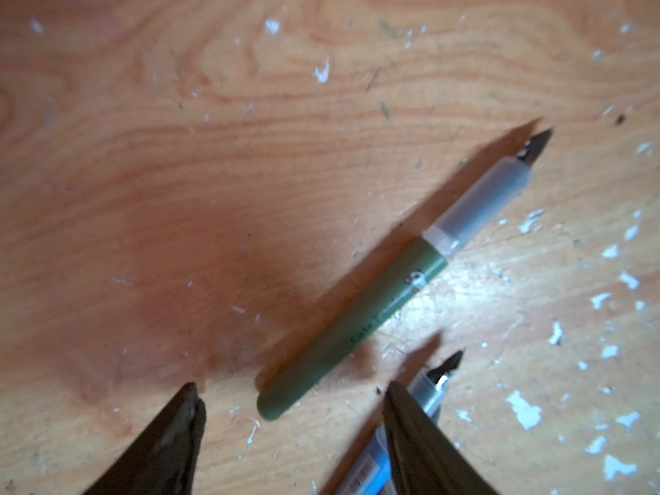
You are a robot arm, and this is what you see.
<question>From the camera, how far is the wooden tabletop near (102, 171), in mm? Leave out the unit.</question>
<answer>85</answer>
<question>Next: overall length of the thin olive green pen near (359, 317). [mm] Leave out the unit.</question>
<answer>129</answer>
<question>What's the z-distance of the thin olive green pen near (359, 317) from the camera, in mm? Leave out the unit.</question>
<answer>91</answer>
